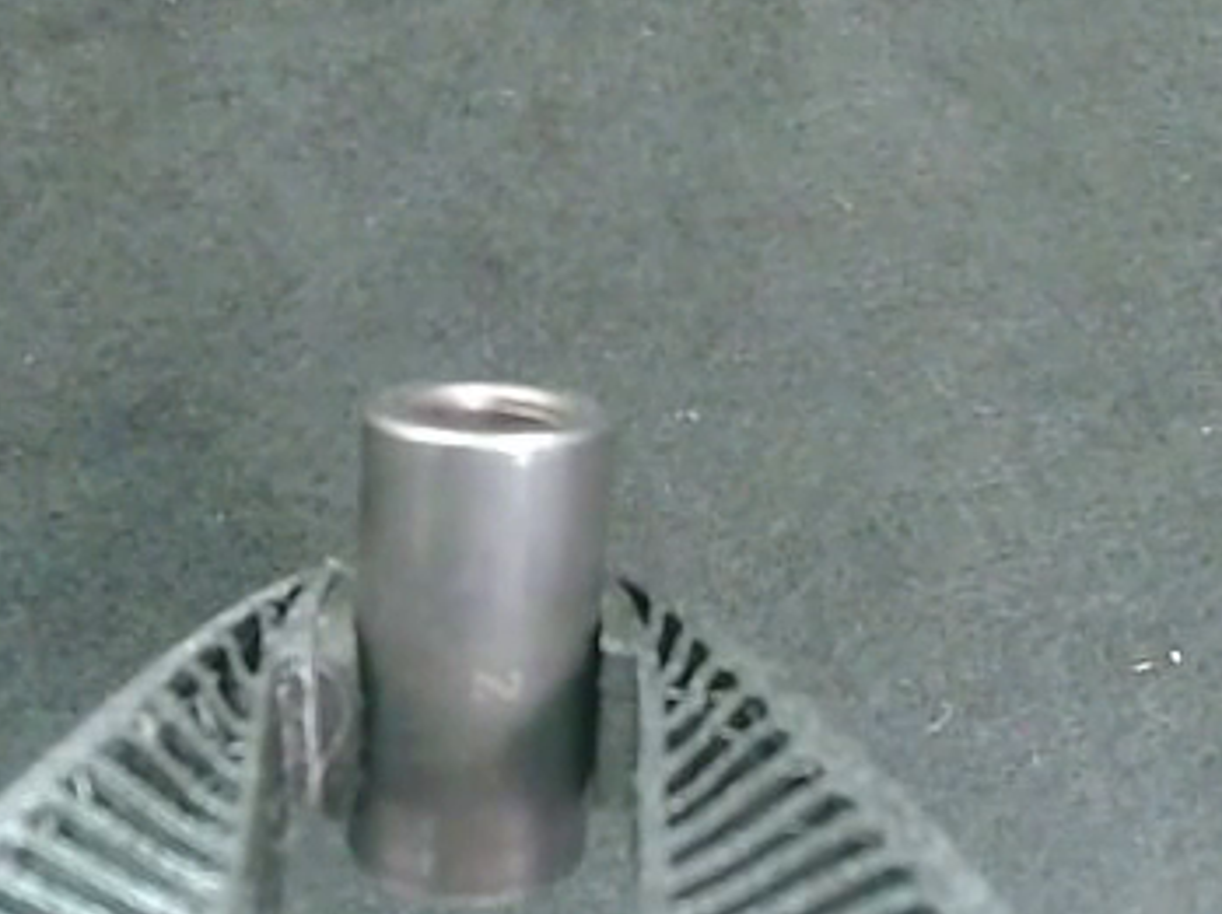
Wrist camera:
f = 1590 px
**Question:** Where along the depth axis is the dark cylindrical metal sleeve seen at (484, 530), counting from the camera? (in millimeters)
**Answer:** 116 millimeters

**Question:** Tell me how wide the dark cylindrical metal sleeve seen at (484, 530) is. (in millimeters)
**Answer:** 18 millimeters

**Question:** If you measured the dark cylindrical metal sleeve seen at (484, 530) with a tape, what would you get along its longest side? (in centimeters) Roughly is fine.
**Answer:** 4 centimeters

